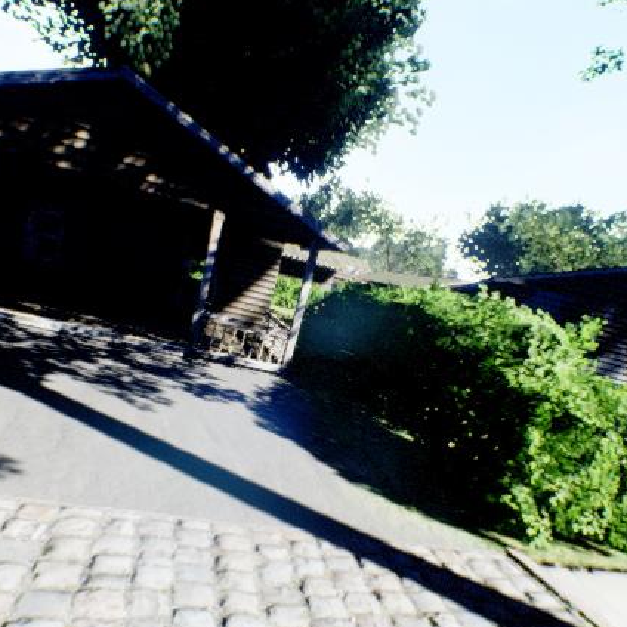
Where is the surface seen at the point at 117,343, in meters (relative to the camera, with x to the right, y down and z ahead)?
(-4.72, 0.78, 11.21)

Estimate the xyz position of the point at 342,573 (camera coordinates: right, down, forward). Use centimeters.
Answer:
(27, 246, 422)

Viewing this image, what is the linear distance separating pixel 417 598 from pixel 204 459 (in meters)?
3.14

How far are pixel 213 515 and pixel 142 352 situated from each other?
23.1 ft

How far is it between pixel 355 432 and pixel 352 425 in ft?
1.54

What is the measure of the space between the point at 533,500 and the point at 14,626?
219 inches

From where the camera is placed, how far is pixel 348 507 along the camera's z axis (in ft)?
18.7

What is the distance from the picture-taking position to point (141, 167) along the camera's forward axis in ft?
36.4

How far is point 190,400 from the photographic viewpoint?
835 cm

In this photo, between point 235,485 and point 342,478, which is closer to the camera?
point 235,485

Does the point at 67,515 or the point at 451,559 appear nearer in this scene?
the point at 67,515

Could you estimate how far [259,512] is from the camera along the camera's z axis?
5005 mm

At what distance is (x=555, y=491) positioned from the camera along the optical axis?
584cm

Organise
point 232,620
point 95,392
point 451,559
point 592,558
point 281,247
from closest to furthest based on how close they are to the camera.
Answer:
point 232,620 < point 451,559 < point 592,558 < point 95,392 < point 281,247

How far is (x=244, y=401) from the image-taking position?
30.0ft

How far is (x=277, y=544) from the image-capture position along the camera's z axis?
14.5 ft

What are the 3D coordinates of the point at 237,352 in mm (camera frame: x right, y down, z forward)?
(-2207, 1196, 13470)

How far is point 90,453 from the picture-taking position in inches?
211

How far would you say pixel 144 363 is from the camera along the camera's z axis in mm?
10075

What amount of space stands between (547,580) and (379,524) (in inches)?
74.8

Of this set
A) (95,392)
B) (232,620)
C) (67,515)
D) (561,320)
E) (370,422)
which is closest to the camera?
(232,620)

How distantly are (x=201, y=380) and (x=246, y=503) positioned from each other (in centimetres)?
505

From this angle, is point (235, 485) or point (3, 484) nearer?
point (3, 484)
